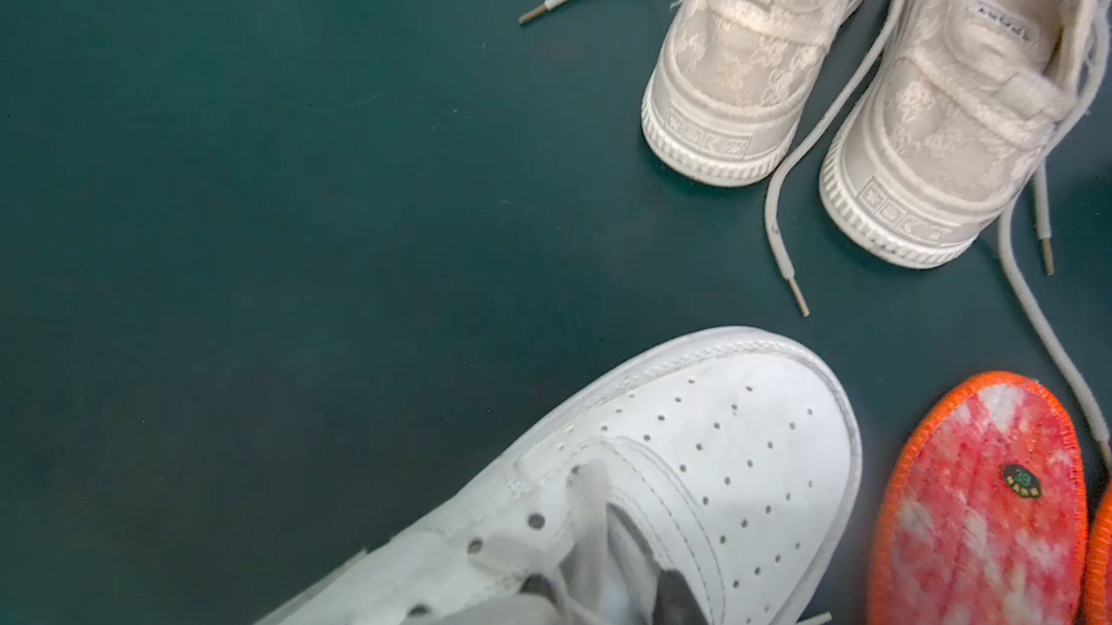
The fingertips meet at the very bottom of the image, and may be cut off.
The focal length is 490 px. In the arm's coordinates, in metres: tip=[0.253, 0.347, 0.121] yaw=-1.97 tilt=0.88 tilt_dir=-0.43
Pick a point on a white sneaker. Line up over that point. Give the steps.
White sneaker: at (773, 6)
Going straight down, the gripper lands at: (607, 604)
Gap right in the image ~ 0.067 m
Gap up in the image ~ 0.194 m
Image right, in the arm's axes = (cos(yaw), sin(yaw)) = (cos(-1.97), sin(-1.97)) = (-0.389, -0.921)
Image up, in the arm's axes = (-sin(yaw), cos(yaw)) = (0.921, -0.389)
Move = gap right * image right + gap up * image up = 0.067 * (-0.389, -0.921) + 0.194 * (0.921, -0.389) = (0.153, -0.137) m
New position = tip + move = (0.253, 0.347) + (0.153, -0.137) = (0.406, 0.210) m
Length of the move = sqrt(0.153**2 + (-0.137)**2) = 0.205 m
Lined up already (within 0.02 m)? 0.205 >= 0.02, so no
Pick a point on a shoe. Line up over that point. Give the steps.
Shoe: at (690, 469)
Going straight down, the gripper lands at: (607, 604)
Gap right in the image ~ 0.025 m
Gap up in the image ~ 0.031 m
Image right, in the arm's axes = (cos(yaw), sin(yaw)) = (cos(-1.97), sin(-1.97)) = (-0.389, -0.921)
Image up, in the arm's axes = (-sin(yaw), cos(yaw)) = (0.921, -0.389)
Move = gap right * image right + gap up * image up = 0.025 * (-0.389, -0.921) + 0.031 * (0.921, -0.389) = (0.019, -0.035) m
New position = tip + move = (0.253, 0.347) + (0.019, -0.035) = (0.272, 0.312) m
Length of the move = sqrt(0.019**2 + (-0.035)**2) = 0.040 m
Lined up already (within 0.02 m)? 0.040 >= 0.02, so no
